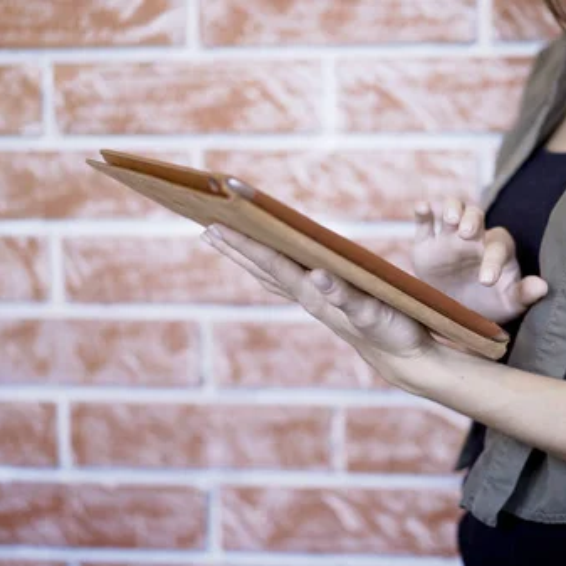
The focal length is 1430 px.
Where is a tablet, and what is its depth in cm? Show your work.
Location: (303, 244)
Endpoints: (104, 150), (508, 341)
Apparent size = √((508 - 104)² + (341 - 150)²) = 447 px
Real size ≈ 22.3 cm
Distance = focal length × real size / apparent size = 1430 × 22.3 / 447 = 71.3 cm
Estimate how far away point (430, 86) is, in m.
1.06
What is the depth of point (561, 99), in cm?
99.5
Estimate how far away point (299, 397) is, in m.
1.10
